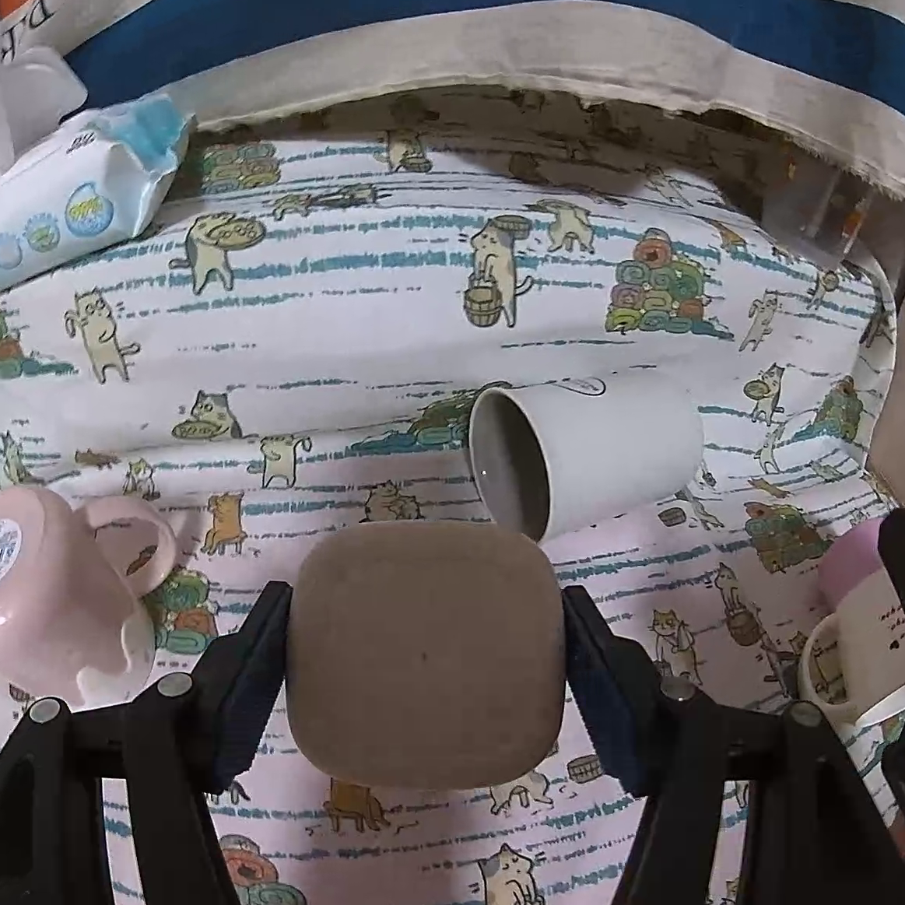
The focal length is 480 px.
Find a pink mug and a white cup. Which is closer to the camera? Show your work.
Pink mug: at (42, 594), depth ≈ 12.7 cm
White cup: at (588, 458), depth ≈ 20.2 cm
Depths: 12.7 < 20.2
Closer: pink mug
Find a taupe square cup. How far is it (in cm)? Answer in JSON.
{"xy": [424, 652], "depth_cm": 9.3}
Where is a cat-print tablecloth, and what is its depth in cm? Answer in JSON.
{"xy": [345, 321], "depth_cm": 21.4}
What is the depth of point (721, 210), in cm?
25.9
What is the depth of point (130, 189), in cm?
15.5
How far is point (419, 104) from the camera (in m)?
0.273
